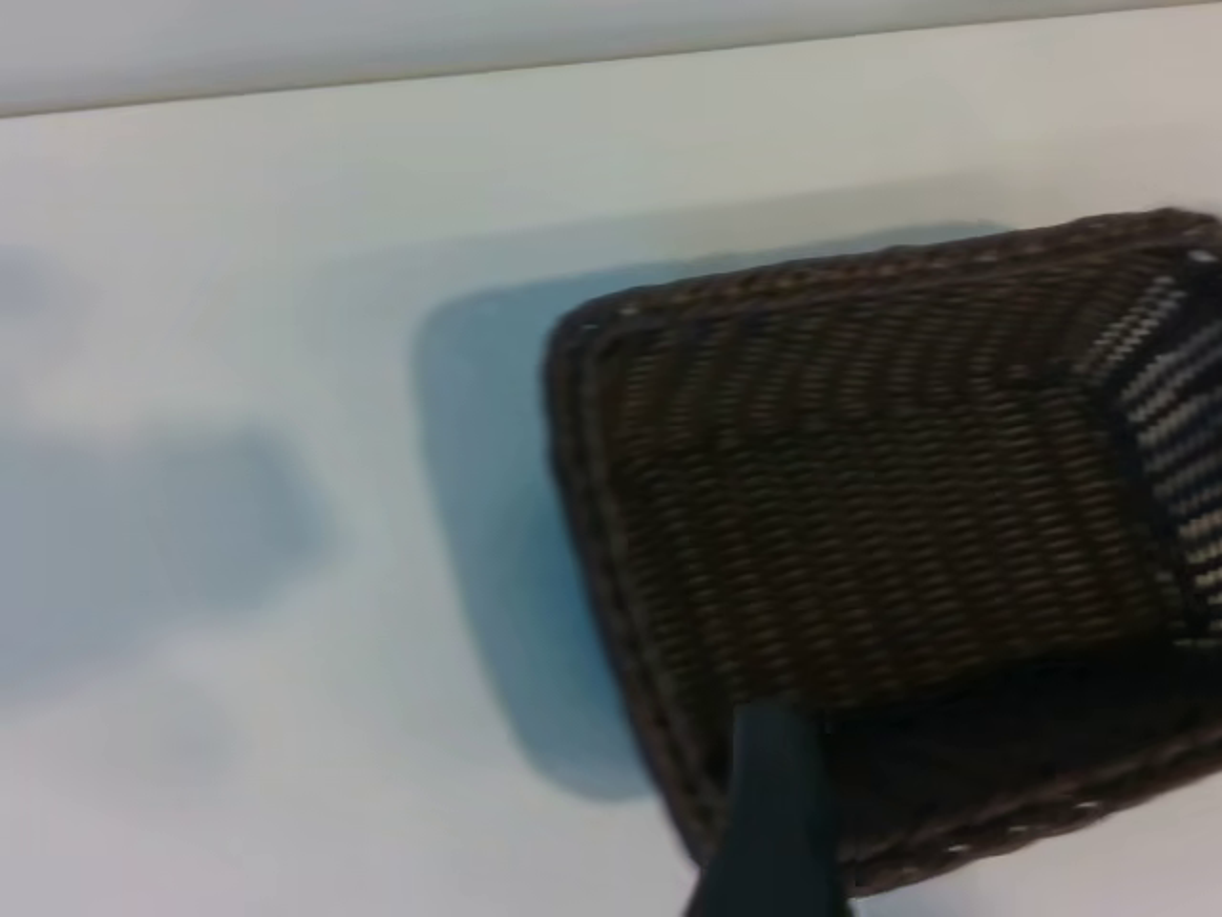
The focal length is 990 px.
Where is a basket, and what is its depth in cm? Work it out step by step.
Location: (573, 402)
Edge pixels: (872, 253), (963, 864)
Apparent size = sqrt((963 - 872)^2 + (864 - 253)^2) = 618 px
Real size ≈ 22.3 cm
Depth = focal length * real size / apparent size = 990 * 22.3 / 618 = 35.7 cm
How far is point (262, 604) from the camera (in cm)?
35.7
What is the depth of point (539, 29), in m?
0.519
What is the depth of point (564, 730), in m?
0.366
